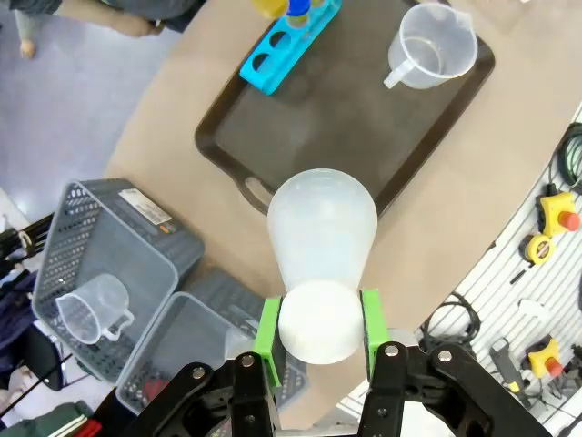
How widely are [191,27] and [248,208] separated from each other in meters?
0.31

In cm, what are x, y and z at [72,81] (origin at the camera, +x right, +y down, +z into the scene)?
(-120.4, -77.4, 140.0)

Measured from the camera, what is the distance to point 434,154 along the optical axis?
1.479ft

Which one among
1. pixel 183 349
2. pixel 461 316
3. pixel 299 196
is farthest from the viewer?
pixel 461 316

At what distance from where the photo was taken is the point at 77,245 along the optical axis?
518mm

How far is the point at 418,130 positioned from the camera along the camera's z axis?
0.44 m

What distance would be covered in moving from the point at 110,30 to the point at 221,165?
1501 mm

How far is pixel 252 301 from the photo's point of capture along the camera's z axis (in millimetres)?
508

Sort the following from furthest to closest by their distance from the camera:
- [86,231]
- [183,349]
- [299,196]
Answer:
[183,349], [86,231], [299,196]

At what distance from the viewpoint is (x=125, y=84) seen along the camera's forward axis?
1.38 metres

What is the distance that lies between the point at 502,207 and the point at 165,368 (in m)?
0.69

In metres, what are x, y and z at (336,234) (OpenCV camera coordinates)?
(0.024, 0.006, 0.179)

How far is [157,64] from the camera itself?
4.387 feet

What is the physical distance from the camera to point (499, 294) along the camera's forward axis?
0.62 m

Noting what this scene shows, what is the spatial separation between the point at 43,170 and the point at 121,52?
33.51 inches

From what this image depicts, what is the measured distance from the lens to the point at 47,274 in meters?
0.47

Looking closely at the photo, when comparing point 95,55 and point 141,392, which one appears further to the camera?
point 95,55

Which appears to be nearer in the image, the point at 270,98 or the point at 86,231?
the point at 270,98

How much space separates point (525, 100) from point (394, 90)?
8.89 inches

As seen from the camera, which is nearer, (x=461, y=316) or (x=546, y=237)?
(x=546, y=237)

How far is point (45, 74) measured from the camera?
1.40 metres

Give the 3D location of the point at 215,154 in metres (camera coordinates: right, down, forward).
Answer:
(-0.113, -0.102, 0.471)

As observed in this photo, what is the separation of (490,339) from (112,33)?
198.4 cm
